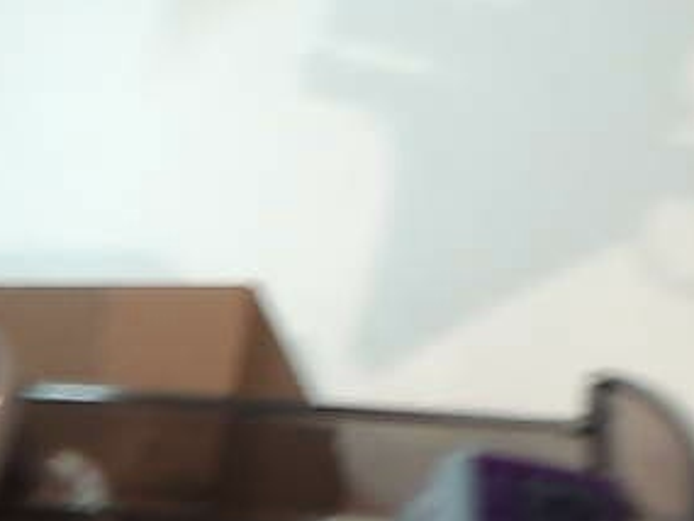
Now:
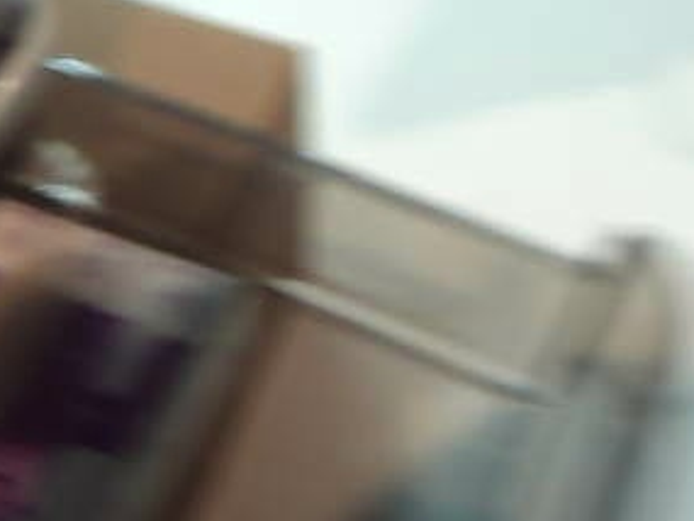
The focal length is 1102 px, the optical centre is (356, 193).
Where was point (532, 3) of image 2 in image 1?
[470, 171]
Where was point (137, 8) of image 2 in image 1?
[99, 298]
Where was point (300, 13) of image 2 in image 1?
[261, 243]
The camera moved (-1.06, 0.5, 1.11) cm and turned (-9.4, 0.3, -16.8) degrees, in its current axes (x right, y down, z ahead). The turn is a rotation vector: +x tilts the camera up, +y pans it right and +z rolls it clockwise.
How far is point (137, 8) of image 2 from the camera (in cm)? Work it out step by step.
Same point in image 1: (99, 298)
Lens distortion: small
Corrected for the turn = (99, 298) rotated by (9.4, -0.3, 16.8) degrees = (99, 39)
Disparity in x = 99 - 137 = -38 px
Pixels from centre = 99 - 356 = -257 px
Depth = (focal length * move right - pixels from centre * move ahead) / disparity = (1102 * (-1.06) - (-257) * 1.11) / (-38) = (-1168.12 - (-285.27)) / (-38) = -882.85 / (-38) = 23.2 cm
